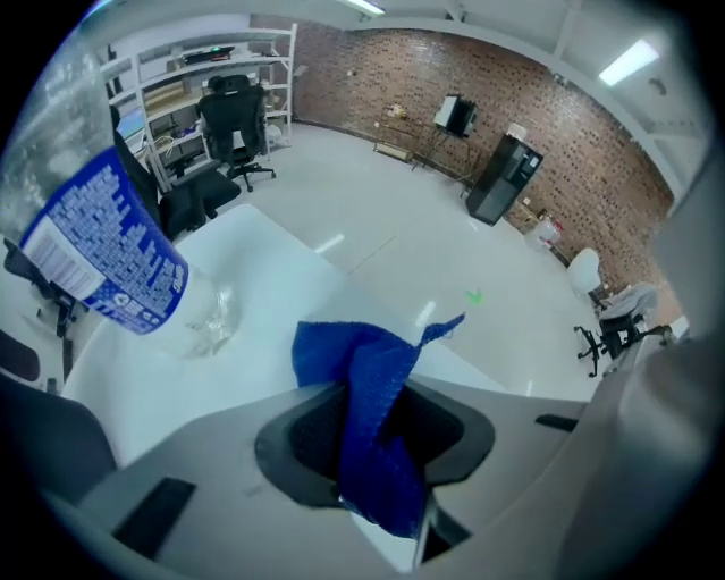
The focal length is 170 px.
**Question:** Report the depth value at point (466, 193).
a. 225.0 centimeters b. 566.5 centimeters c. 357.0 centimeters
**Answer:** a.

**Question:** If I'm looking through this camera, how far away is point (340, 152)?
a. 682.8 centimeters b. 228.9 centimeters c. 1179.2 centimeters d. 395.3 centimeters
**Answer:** b.

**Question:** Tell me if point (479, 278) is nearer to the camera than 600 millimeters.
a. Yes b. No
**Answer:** b.

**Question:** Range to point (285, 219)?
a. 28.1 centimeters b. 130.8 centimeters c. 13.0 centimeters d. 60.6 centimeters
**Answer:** b.

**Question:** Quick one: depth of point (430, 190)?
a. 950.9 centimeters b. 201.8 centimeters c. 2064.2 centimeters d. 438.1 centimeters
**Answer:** b.

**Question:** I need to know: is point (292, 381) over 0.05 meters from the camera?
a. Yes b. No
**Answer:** a.

